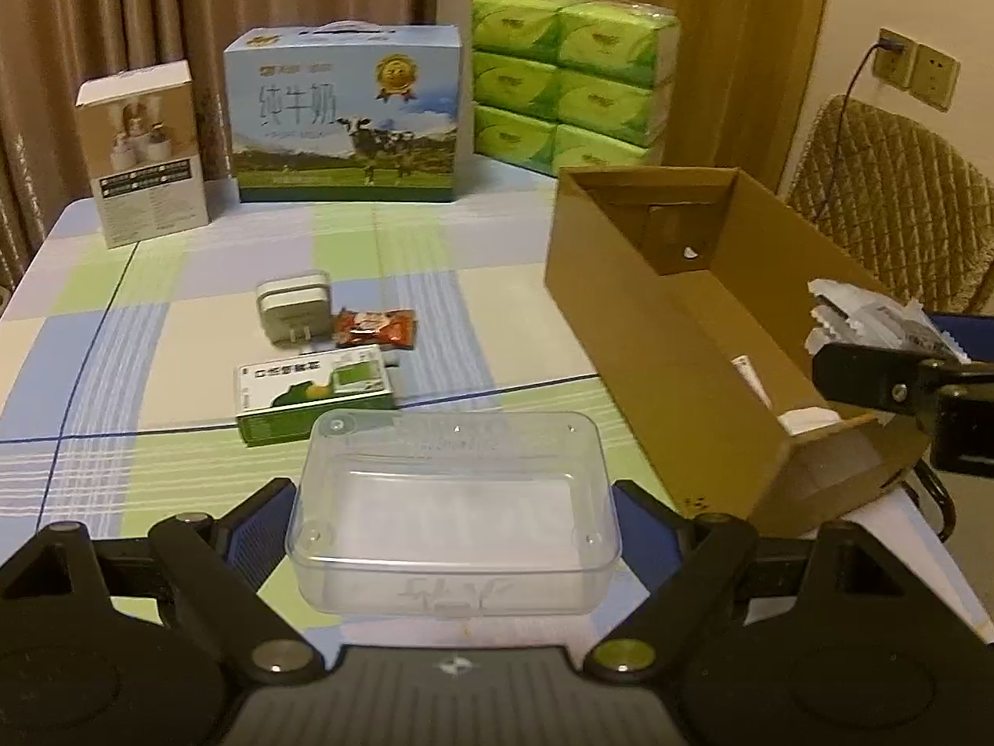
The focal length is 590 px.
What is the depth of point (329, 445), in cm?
14.8
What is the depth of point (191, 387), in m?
0.45
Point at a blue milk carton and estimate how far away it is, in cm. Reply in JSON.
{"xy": [345, 111], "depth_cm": 62.2}
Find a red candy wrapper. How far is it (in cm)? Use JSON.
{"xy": [354, 327], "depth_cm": 49.5}
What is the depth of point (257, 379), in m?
0.42
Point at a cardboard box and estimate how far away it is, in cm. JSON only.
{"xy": [676, 306], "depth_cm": 35.1}
